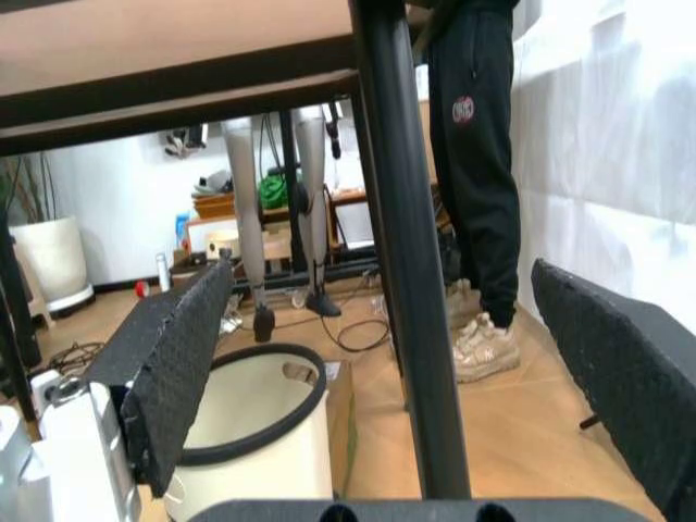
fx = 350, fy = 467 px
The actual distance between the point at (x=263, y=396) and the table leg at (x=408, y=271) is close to 35cm.
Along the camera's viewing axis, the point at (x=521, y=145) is 140cm out.
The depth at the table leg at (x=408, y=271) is 31cm.
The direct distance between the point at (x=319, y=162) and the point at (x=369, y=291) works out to 94cm.
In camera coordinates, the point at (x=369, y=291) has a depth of 205cm.
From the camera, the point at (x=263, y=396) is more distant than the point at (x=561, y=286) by 45cm.
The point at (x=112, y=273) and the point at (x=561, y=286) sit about 324cm from each other.
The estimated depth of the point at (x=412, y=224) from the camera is 31cm.
